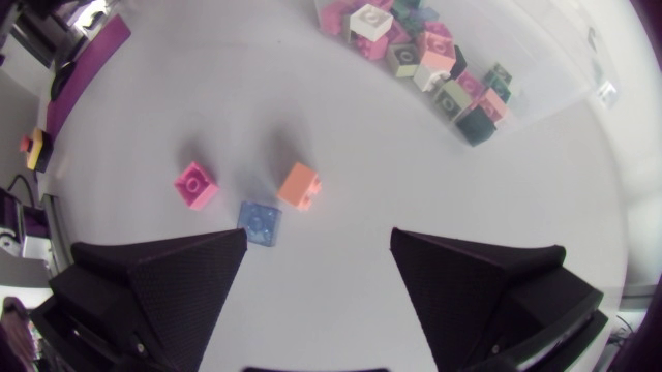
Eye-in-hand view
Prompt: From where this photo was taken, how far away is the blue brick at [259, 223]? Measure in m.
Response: Roughly 0.181 m.

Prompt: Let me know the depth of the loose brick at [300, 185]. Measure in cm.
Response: Roughly 17.8 cm.

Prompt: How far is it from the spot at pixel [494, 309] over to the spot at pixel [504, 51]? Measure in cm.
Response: Roughly 32.0 cm.

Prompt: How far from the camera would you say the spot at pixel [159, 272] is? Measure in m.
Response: Roughly 0.045 m.

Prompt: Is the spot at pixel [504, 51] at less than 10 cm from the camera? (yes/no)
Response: No.

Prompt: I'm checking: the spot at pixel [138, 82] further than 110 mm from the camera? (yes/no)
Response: Yes.

